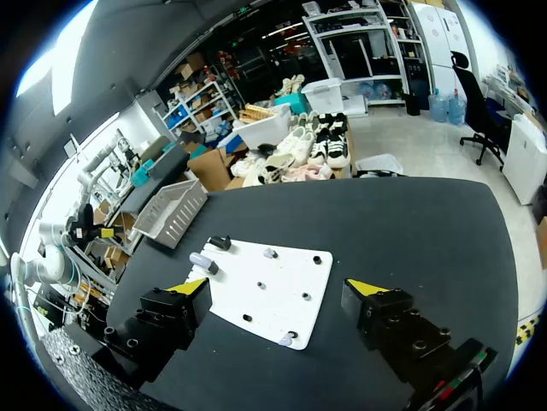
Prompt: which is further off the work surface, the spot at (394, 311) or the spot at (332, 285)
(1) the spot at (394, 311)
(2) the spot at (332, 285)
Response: (1) the spot at (394, 311)

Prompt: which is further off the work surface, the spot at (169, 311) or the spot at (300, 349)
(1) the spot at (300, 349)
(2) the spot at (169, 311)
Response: (2) the spot at (169, 311)

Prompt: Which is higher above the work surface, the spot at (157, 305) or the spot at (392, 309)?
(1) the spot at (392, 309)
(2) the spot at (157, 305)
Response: (2) the spot at (157, 305)

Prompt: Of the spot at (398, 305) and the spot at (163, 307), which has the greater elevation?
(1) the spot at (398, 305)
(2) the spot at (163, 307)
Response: (2) the spot at (163, 307)

